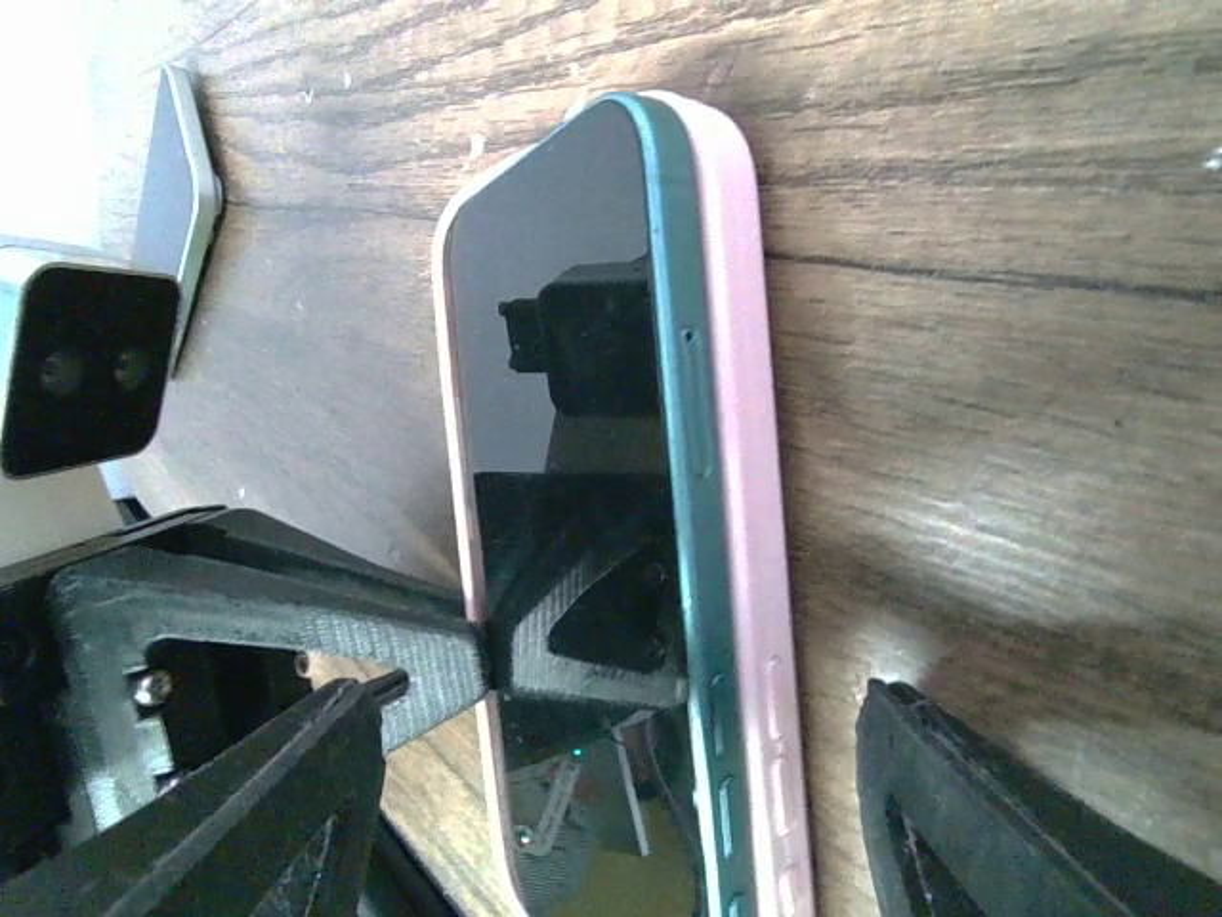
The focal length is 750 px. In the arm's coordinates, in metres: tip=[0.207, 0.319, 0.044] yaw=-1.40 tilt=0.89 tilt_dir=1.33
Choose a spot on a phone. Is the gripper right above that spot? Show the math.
Phone: at (575, 333)
Where the gripper would land: (681, 701)
Offset right in the image ≈ -0.024 m
Offset up in the image ≈ 0.051 m
Image right, in the arm's axes = (cos(yaw), sin(yaw)) = (cos(-1.40), sin(-1.40)) = (0.170, -0.985)
Image up, in the arm's axes = (-sin(yaw), cos(yaw)) = (0.985, 0.170)
Move = offset right × image right + offset up × image up = -0.024 × (0.170, -0.985) + 0.051 × (0.985, 0.170) = (0.046, 0.032) m
New position = tip + move = (0.207, 0.319) + (0.046, 0.032) = (0.253, 0.351) m
Distance to move = √(0.046² + 0.032²) = 0.056 m
Lined up (within 0.02 m)? 0.056 ≥ 0.02, so no
